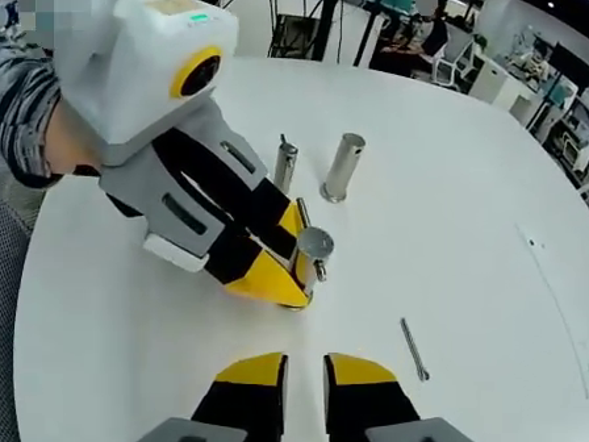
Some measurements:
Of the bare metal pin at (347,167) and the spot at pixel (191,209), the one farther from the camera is the bare metal pin at (347,167).
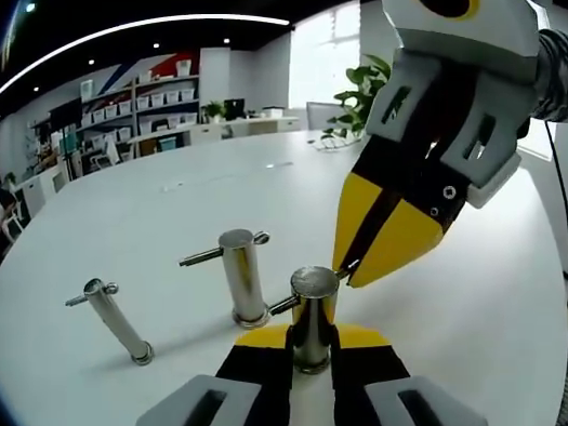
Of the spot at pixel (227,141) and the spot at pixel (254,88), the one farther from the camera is the spot at pixel (254,88).
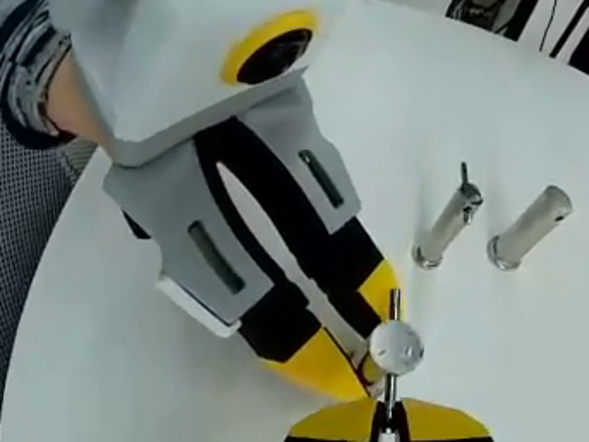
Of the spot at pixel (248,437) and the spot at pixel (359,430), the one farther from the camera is the spot at pixel (248,437).
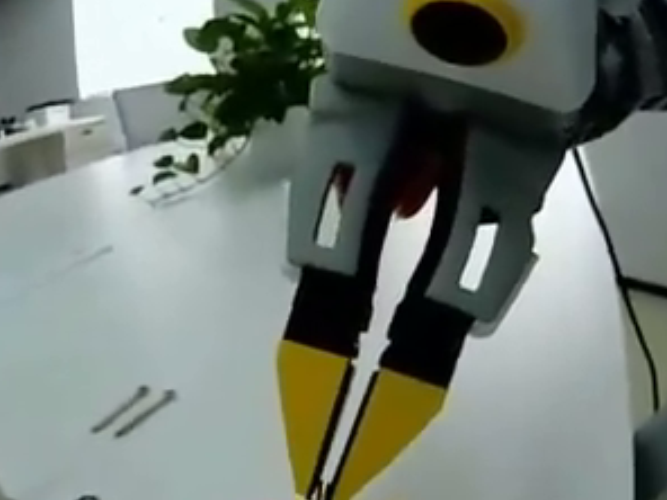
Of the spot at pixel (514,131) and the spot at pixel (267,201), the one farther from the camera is the spot at pixel (267,201).
